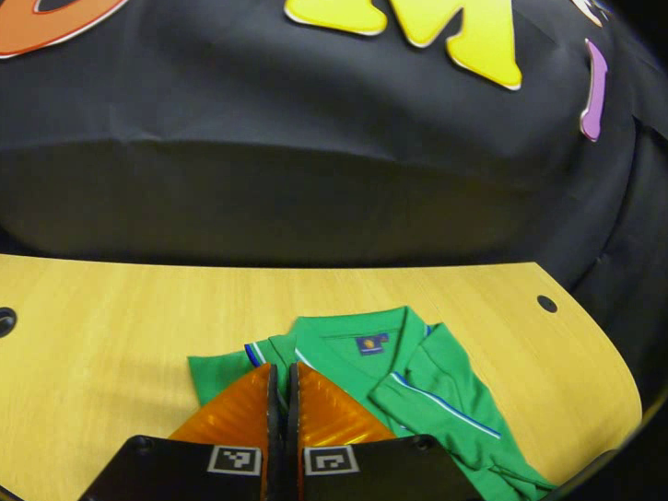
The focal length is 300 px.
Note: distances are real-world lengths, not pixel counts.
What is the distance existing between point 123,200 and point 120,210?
1.6 centimetres

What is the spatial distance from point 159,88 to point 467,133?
1.184 ft

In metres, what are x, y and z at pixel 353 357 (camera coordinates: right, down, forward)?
(0.022, 0.121, 0.277)

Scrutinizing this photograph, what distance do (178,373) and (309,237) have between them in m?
0.233

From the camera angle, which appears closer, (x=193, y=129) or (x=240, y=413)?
(x=240, y=413)

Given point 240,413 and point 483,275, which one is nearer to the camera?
point 240,413

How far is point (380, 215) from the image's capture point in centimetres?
37.1

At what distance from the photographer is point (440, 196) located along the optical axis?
1.240 feet

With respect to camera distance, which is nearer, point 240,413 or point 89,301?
point 240,413

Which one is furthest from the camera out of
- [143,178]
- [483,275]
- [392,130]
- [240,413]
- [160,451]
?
[483,275]

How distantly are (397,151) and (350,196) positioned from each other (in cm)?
8.3

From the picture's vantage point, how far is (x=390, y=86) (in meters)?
0.269

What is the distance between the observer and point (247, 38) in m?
0.205

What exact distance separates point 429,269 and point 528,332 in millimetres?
197

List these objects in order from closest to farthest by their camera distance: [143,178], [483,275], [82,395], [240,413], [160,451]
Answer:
[160,451] → [240,413] → [82,395] → [143,178] → [483,275]

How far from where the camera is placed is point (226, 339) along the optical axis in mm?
256

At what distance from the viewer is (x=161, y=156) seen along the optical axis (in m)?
0.247

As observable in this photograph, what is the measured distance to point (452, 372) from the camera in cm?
25.6

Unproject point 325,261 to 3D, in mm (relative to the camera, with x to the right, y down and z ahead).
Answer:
(-11, 16, 397)

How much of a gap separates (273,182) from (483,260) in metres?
0.411

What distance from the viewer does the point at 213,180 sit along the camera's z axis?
0.281 m

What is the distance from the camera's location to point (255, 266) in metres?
0.372

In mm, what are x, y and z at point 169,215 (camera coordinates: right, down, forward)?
(-182, -46, 292)
